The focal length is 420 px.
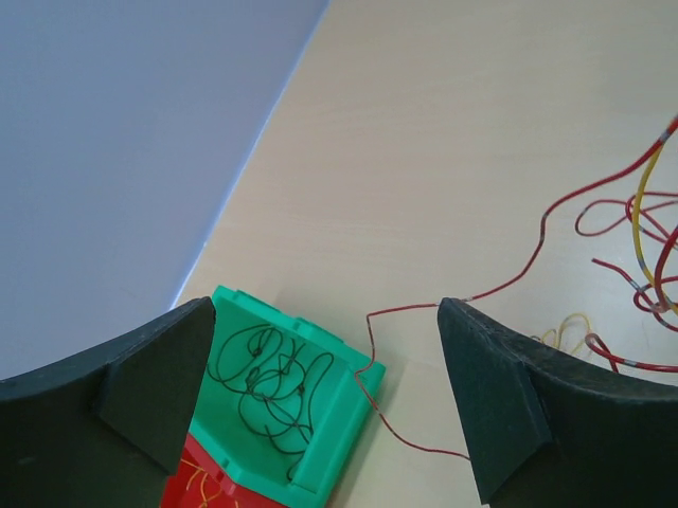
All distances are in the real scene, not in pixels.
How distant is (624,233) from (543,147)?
10.6 cm

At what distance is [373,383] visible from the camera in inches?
12.43

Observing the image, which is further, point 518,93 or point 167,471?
point 518,93

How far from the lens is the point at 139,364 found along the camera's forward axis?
0.096m

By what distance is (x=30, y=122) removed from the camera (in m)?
0.446

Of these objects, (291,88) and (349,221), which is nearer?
(349,221)

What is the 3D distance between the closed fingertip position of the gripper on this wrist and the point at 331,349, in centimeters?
17.0

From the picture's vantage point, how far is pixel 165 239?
0.577 m

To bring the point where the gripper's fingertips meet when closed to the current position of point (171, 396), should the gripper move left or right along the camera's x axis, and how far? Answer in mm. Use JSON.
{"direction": "left", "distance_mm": 41}

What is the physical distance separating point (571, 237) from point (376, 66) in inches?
14.65

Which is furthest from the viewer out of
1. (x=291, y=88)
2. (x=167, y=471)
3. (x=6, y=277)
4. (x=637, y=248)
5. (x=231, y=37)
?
(x=291, y=88)

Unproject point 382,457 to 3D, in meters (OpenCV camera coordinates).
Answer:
(0.031, 0.152, 0.317)

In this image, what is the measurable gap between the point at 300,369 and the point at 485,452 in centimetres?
30.6

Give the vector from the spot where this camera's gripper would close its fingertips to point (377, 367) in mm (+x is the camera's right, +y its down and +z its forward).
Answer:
(33, 67, 169)

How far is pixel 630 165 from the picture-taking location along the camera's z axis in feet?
0.999

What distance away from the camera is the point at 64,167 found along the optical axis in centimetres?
47.5

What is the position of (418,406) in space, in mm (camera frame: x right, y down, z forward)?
(59, 113, 318)

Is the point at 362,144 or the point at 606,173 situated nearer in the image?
the point at 606,173

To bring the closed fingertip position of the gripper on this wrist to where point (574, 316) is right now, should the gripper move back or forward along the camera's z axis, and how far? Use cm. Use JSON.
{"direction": "forward", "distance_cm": 13.3}

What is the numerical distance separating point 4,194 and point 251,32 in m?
0.404

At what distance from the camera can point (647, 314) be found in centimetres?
25.8

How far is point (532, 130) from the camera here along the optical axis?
0.368 metres

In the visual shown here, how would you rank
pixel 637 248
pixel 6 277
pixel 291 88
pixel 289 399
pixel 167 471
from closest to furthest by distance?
pixel 167 471
pixel 637 248
pixel 289 399
pixel 6 277
pixel 291 88

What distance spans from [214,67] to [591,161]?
0.507m

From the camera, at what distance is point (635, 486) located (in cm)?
5.6

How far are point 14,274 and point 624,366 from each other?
1.895ft

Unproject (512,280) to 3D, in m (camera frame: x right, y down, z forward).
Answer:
(0.131, 0.016, 0.319)
